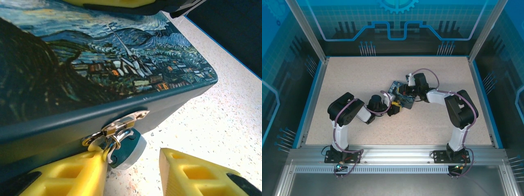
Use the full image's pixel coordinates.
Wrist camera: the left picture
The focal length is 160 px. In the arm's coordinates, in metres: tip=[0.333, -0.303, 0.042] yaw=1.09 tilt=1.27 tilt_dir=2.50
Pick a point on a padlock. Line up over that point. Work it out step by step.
Padlock: at (130, 150)
Spot straight below the gripper: (133, 156)
Error right in the picture ≈ -0.007 m
Error up in the picture ≈ -0.001 m
Picture right, in the arm's axes = (cos(yaw), sin(yaw)) = (cos(1.09), sin(1.09)) = (0.462, 0.887)
Picture up, in the arm's axes = (-sin(yaw), cos(yaw)) = (-0.887, 0.462)
Move = error right · picture right + error up · picture up = -0.007 · (0.462, 0.887) + (-0.001) · (-0.887, 0.462) = (-0.002, -0.007) m
Target = tip + move = (0.333, -0.303) + (-0.002, -0.007) = (0.331, -0.310) m
Distance to move = √((-0.002)² + (-0.007)²) = 0.007 m
Lined up to begin with (within 0.02 m)? 0.007 < 0.02, so yes
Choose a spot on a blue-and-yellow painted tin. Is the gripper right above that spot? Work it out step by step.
Blue-and-yellow painted tin: at (102, 61)
Spot straight below the gripper: (133, 156)
Error right in the picture ≈ -0.037 m
Error up in the picture ≈ 0.018 m
Picture right, in the arm's axes = (cos(yaw), sin(yaw)) = (cos(1.09), sin(1.09)) = (0.462, 0.887)
Picture up, in the arm's axes = (-sin(yaw), cos(yaw)) = (-0.887, 0.462)
Move = error right · picture right + error up · picture up = -0.037 · (0.462, 0.887) + 0.018 · (-0.887, 0.462) = (-0.033, -0.025) m
Target = tip + move = (0.333, -0.303) + (-0.033, -0.025) = (0.300, -0.328) m
Distance to move = √((-0.033)² + (-0.025)²) = 0.041 m
Lined up (within 0.02 m)? 0.041 ≥ 0.02, so no
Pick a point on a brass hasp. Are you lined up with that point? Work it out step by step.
Brass hasp: at (129, 119)
Spot straight below the gripper: (133, 156)
Error right in the picture ≈ -0.017 m
Error up in the picture ≈ 0.002 m
Picture right, in the arm's axes = (cos(yaw), sin(yaw)) = (cos(1.09), sin(1.09)) = (0.462, 0.887)
Picture up, in the arm's axes = (-sin(yaw), cos(yaw)) = (-0.887, 0.462)
Move = error right · picture right + error up · picture up = -0.017 · (0.462, 0.887) + 0.002 · (-0.887, 0.462) = (-0.010, -0.014) m
Target = tip + move = (0.333, -0.303) + (-0.010, -0.014) = (0.323, -0.317) m
Distance to move = √((-0.010)² + (-0.014)²) = 0.017 m
Lined up (within 0.02 m)? 0.017 < 0.02, so yes
